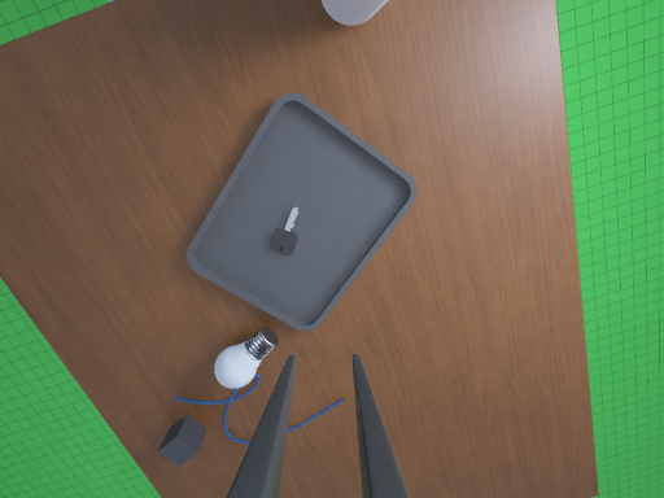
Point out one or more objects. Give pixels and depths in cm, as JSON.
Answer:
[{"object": "bulb", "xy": [244, 358], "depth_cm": 34.2}, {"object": "block", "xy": [183, 440], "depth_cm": 37.9}, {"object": "tray", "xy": [327, 222], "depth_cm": 33.4}, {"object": "key", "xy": [285, 236], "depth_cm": 33.3}]

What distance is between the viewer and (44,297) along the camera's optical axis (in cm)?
34.8

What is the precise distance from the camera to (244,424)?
0.416 meters

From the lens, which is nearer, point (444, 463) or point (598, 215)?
point (444, 463)

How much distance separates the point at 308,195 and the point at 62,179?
23.0 centimetres

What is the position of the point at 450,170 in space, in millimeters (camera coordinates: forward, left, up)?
(326, -116, 77)

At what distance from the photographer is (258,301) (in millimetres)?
350

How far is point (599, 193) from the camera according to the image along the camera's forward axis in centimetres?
108.4

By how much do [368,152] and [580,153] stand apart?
106.5 centimetres

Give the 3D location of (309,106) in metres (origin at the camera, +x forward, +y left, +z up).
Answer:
(0.291, 0.020, 0.124)

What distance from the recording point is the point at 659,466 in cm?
151.4

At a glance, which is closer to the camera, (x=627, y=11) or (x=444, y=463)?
(x=444, y=463)

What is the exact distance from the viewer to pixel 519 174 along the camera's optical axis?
0.330 metres

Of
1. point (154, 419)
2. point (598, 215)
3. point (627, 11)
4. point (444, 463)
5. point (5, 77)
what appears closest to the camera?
point (5, 77)

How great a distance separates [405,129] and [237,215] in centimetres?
18.1

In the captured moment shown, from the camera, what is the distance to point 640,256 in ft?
3.821

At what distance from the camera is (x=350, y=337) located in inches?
15.04

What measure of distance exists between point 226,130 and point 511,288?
342mm
